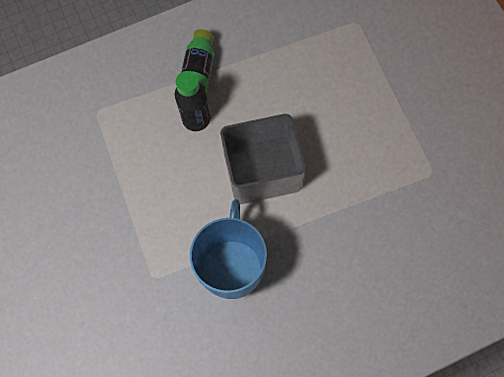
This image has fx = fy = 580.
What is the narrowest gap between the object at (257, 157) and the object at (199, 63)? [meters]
0.09

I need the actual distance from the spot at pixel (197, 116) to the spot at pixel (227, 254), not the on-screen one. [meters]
0.20

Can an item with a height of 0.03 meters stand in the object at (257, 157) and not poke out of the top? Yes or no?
yes

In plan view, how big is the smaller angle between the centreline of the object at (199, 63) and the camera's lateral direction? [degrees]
81

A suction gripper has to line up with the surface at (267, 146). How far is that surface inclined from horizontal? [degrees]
1

